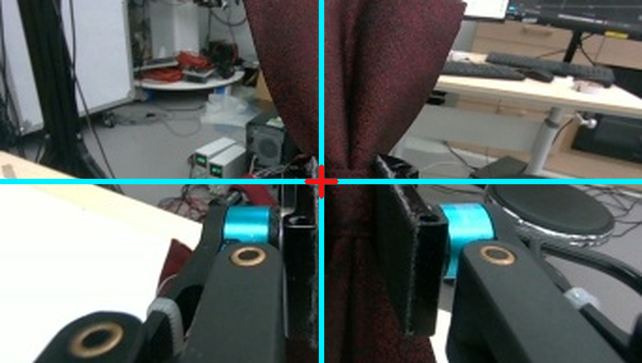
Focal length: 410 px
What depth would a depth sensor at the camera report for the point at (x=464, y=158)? 2.33 m
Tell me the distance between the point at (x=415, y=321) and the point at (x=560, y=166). 2.55 m
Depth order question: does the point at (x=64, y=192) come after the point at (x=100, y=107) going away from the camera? no
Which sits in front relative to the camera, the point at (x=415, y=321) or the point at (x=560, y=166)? the point at (x=415, y=321)
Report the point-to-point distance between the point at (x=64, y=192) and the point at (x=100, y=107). 1.87 m
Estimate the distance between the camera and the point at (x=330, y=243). 0.10 m
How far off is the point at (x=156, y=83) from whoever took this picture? 2.50 m
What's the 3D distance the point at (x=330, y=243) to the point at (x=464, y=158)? 2.38 m
